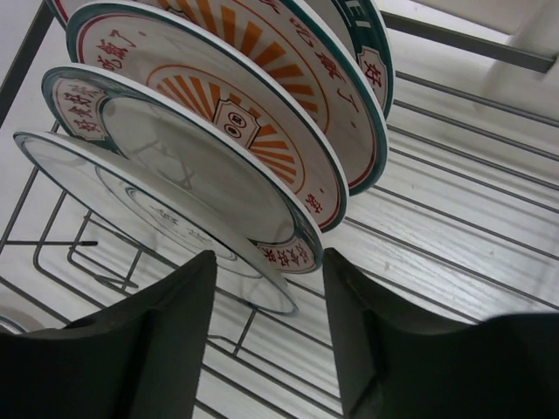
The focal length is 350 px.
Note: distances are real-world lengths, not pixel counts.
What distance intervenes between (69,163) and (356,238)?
7.92 inches

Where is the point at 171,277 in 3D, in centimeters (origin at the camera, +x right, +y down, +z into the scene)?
(-3.5, 2.1, 10.9)

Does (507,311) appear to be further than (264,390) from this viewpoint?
No

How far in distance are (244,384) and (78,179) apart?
198 millimetres

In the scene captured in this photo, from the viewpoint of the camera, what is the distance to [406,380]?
0.055 metres

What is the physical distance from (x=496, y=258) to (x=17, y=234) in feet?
1.405

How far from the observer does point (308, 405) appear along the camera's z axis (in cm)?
26.6

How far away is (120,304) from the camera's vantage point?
90mm

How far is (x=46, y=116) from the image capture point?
0.349m

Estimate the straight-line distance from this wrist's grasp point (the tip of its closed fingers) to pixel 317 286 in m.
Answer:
0.137

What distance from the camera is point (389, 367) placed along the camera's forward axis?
0.187 ft

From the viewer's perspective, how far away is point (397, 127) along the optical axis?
27.8cm

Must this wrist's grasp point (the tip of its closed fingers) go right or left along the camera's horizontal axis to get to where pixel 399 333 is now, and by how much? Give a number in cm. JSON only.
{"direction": "right", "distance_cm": 2.4}

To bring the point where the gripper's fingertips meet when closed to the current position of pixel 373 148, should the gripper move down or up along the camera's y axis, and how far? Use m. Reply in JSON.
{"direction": "up", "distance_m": 0.048}

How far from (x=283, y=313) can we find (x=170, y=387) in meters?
0.181

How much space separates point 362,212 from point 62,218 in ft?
0.924

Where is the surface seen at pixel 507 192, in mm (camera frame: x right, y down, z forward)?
(168, -15, 255)

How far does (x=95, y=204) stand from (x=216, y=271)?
0.145 m

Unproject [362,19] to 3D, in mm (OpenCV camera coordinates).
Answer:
(33, -78, 139)

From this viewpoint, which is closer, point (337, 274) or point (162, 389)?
point (162, 389)

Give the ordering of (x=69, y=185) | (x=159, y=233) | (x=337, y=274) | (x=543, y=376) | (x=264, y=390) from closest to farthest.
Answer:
1. (x=543, y=376)
2. (x=337, y=274)
3. (x=69, y=185)
4. (x=264, y=390)
5. (x=159, y=233)

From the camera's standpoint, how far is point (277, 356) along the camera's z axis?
0.903 feet

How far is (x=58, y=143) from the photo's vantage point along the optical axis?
0.141 meters

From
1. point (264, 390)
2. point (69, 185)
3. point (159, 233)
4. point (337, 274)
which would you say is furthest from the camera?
point (159, 233)

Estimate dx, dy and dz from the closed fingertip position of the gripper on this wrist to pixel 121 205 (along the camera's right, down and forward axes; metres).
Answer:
(-0.108, -0.024, 0.095)

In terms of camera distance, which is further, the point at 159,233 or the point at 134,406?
the point at 159,233

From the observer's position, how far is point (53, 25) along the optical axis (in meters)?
0.361
